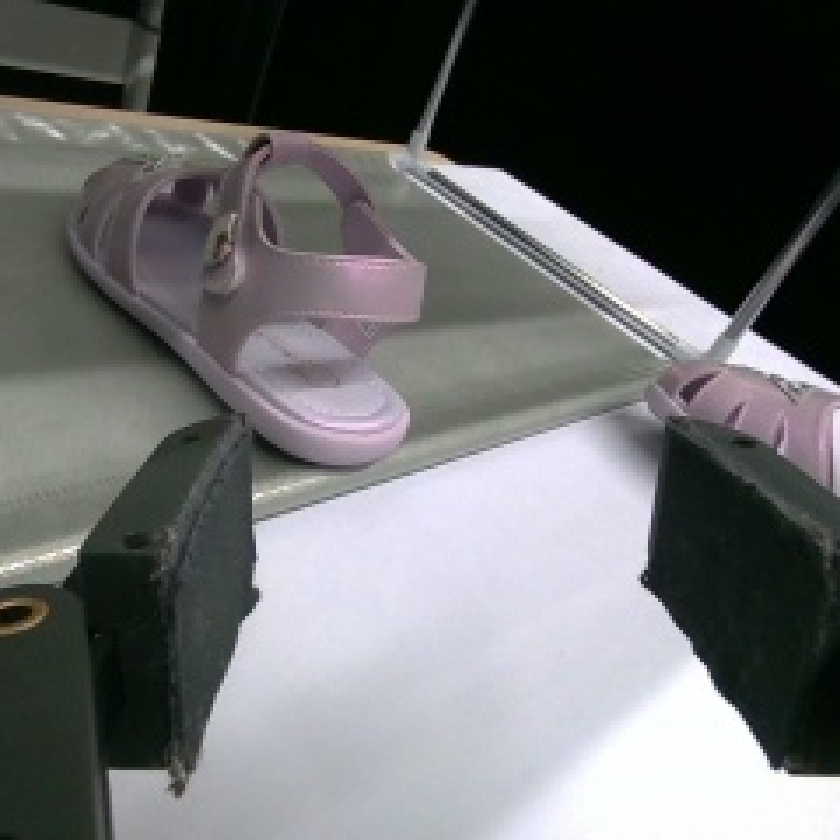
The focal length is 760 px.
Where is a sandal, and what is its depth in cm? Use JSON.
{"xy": [271, 316], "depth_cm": 21.1}
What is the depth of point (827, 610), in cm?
7.1
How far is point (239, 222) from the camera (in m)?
0.217
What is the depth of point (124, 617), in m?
0.069
